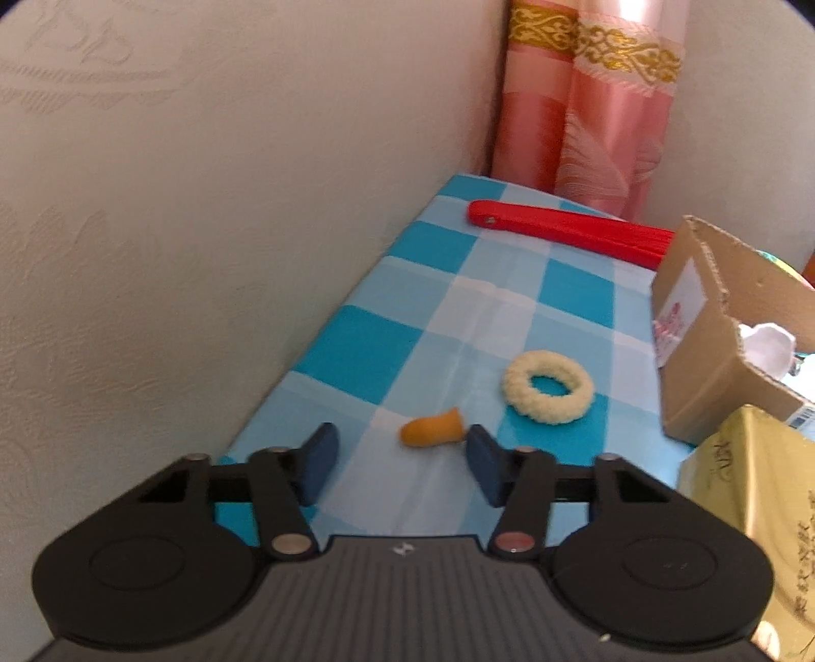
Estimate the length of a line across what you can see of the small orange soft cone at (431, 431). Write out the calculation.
Physical span: about 2.9 cm
Edges: (400, 441), (463, 422)
Apparent span = sqrt((463 - 400)^2 + (441 - 422)^2) = 66 px
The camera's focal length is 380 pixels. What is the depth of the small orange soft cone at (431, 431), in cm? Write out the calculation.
Depth = focal length * physical span / apparent span = 380 * 2.9 / 66 = 16.7 cm
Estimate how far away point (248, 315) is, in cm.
15.0
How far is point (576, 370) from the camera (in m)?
0.181
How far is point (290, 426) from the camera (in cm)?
17.0
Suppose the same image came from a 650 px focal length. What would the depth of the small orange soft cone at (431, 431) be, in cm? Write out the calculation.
Depth = focal length * physical span / apparent span = 650 * 2.9 / 66 = 28.6 cm
